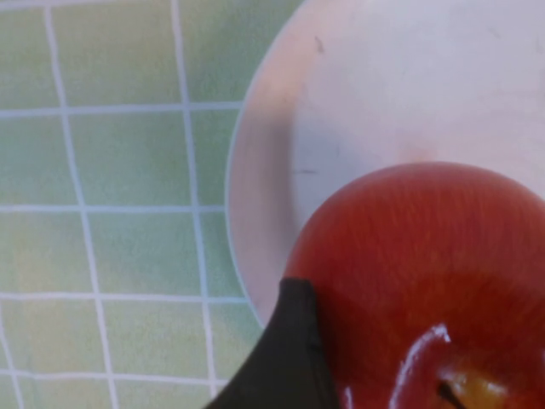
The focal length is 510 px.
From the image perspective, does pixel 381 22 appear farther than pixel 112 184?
No

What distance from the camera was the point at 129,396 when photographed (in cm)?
23.6

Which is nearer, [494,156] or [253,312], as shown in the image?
[494,156]

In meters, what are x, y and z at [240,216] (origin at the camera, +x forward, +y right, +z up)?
(0.202, -0.011, -0.002)

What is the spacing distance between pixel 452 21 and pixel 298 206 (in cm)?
8.2

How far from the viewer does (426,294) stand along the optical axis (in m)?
0.097

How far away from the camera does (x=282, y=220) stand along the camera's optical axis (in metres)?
0.200

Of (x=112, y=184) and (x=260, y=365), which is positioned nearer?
(x=260, y=365)

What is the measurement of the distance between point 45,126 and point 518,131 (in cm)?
17.6

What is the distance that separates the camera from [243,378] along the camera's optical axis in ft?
0.238

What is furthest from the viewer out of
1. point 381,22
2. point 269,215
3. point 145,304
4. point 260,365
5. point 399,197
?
point 145,304

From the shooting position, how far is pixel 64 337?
23.3 centimetres

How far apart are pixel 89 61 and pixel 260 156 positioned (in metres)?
0.074

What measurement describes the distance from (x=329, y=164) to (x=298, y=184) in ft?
0.047

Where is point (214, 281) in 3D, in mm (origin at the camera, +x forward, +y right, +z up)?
(212, -23, -29)

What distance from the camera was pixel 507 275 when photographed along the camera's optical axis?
9.5 cm

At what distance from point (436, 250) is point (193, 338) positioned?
14.7cm

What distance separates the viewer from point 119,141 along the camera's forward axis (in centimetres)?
20.3

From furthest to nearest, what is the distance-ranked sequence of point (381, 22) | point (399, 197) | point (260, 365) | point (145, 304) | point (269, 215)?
point (145, 304), point (269, 215), point (381, 22), point (399, 197), point (260, 365)

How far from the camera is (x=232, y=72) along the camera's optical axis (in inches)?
7.40

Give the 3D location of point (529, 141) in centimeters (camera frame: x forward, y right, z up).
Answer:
(17.5, 8.7, 2.4)

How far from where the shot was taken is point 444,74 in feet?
0.570

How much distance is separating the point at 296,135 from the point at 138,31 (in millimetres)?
69
